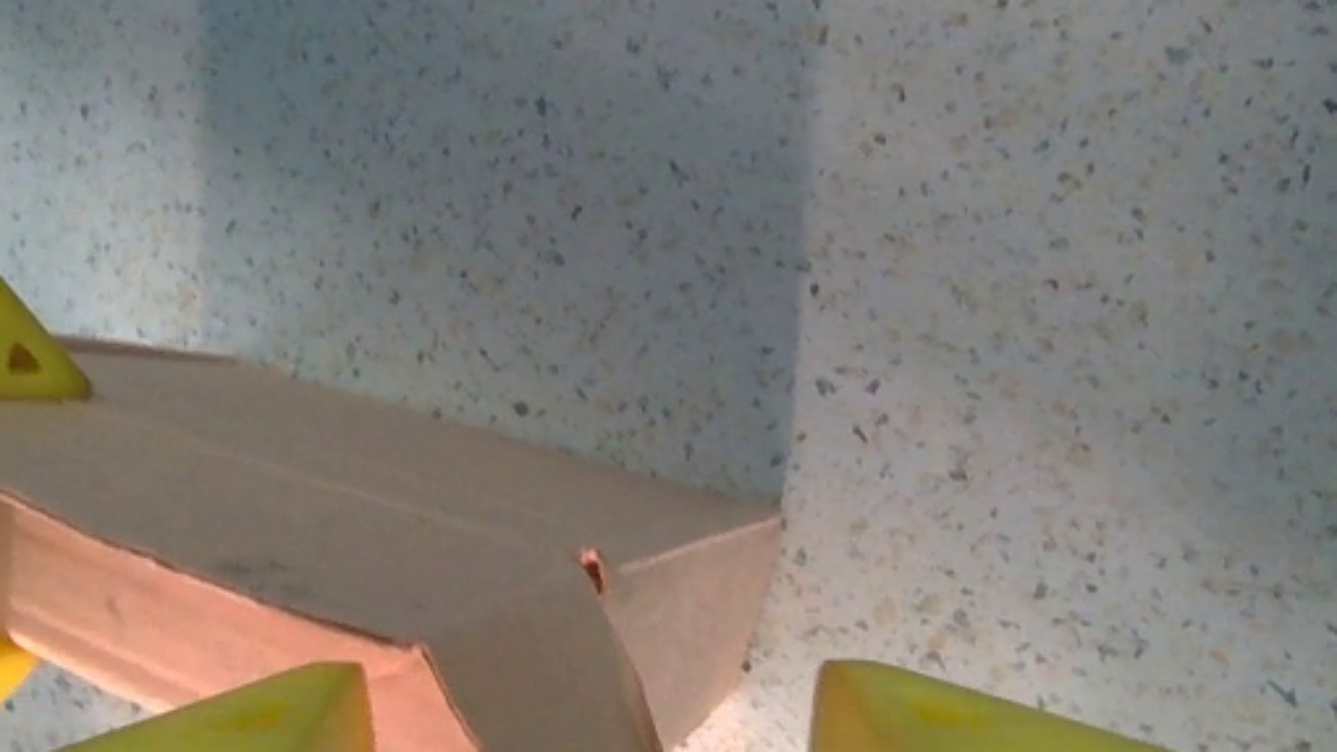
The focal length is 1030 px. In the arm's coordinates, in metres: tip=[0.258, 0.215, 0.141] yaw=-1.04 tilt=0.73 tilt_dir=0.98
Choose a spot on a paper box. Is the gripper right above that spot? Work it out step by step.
Paper box: pixel (213, 525)
Where the gripper would land: (818, 608)
Error right in the picture ≈ -0.051 m
Error up in the picture ≈ 0.017 m
Picture right, in the arm's axes = (cos(yaw), sin(yaw)) = (cos(-1.04), sin(-1.04)) = (0.506, -0.862)
Picture up, in the arm's axes = (-sin(yaw), cos(yaw)) = (0.862, 0.506)
Move = error right × picture right + error up × picture up = -0.051 × (0.506, -0.862) + 0.017 × (0.862, 0.506) = (-0.011, 0.053) m
Target = tip + move = (0.258, 0.215) + (-0.011, 0.053) = (0.247, 0.268) m
Length of the move = √((-0.011)² + 0.053²) = 0.054 m
Lined up (within 0.02 m)? 0.054 ≥ 0.02, so no
